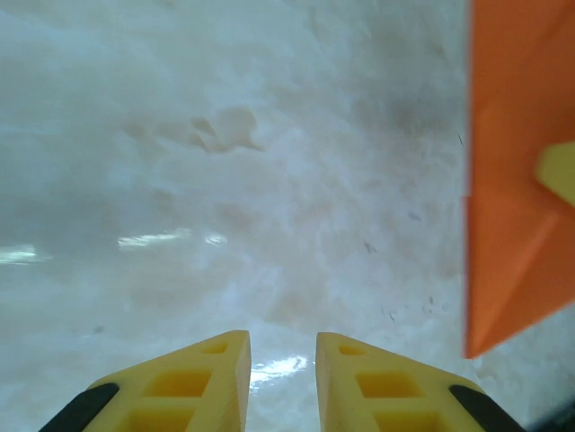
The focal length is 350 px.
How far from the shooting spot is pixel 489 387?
1.036ft

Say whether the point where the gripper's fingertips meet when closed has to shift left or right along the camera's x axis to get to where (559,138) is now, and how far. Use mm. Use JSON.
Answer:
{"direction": "right", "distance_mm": 117}

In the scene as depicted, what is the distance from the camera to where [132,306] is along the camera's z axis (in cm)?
17.8

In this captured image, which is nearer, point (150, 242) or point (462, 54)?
point (150, 242)

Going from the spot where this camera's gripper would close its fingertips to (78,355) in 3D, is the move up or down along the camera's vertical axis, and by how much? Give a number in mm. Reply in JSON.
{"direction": "down", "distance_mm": 30}

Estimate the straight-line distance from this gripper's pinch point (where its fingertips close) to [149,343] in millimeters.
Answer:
115

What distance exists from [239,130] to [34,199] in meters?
0.11

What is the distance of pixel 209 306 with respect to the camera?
0.20 metres

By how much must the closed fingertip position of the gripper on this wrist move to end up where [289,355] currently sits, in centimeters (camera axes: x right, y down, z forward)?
(0.4, 5.1, 12.7)

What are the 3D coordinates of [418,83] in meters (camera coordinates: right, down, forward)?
(0.113, -0.113, 0.292)

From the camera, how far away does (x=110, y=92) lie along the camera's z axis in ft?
0.58

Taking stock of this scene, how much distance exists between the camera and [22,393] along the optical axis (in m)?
0.15

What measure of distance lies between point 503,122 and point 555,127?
2.0 centimetres

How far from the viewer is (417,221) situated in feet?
0.93

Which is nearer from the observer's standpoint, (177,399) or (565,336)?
(177,399)

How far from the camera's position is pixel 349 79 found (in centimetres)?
25.6

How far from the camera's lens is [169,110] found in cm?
19.1

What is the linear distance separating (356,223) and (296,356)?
0.324ft

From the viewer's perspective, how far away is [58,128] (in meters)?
0.17

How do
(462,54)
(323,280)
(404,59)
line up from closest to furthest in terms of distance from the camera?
1. (323,280)
2. (404,59)
3. (462,54)

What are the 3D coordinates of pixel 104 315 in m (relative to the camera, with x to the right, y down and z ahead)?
(-0.087, 0.047, 0.172)

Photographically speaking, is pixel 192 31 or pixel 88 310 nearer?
pixel 88 310

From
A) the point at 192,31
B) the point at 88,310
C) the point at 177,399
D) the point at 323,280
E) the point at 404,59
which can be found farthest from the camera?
the point at 404,59

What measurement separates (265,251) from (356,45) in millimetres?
168

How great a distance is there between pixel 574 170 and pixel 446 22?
0.25 m

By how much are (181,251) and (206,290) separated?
0.03m

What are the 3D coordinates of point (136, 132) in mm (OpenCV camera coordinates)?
(-75, -45, 182)
